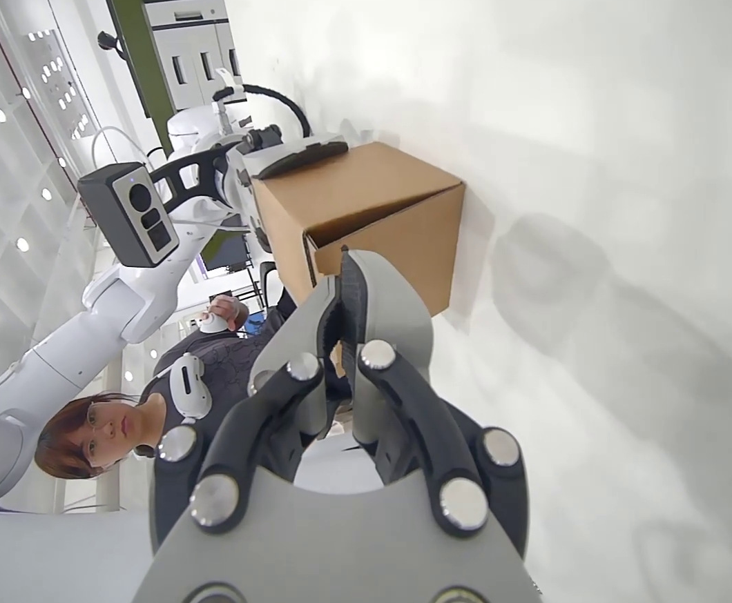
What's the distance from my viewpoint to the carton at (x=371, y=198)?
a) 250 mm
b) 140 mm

b

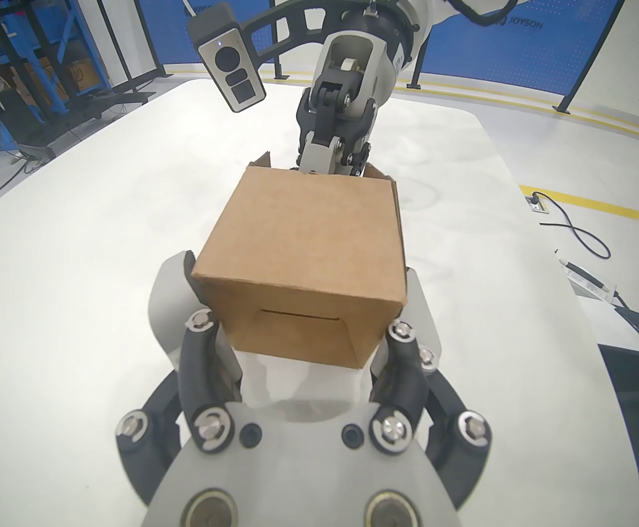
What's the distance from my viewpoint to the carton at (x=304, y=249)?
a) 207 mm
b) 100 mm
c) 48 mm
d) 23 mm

b

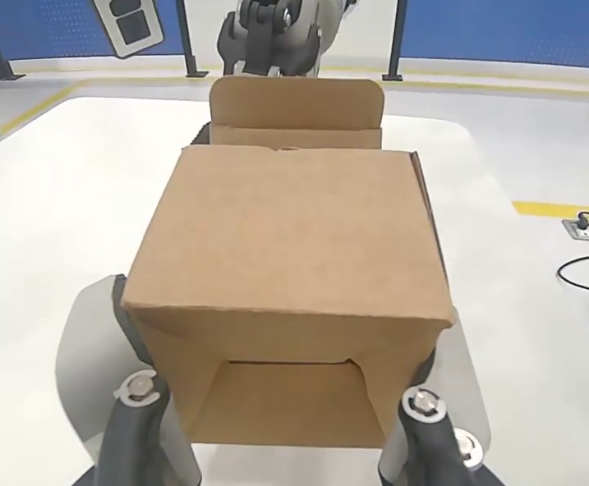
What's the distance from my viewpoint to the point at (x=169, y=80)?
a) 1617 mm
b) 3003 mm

b

